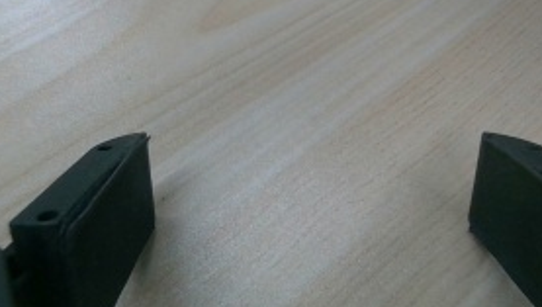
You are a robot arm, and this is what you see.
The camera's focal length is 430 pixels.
Quick one: depth of the spot at (77, 6)? Report lengths in centimetres. A rough figure will do. Answer in JSON. Answer: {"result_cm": 14}
If I'm looking through this camera, how far away is the spot at (355, 188)? Report lengths in centimetres. A rough figure will do. Answer in JSON. Answer: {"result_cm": 11}
Tell me the distance from the viewpoint to the spot at (419, 292). Report lengths in centimetres. A rough figure will do. Answer in JSON. Answer: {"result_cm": 10}
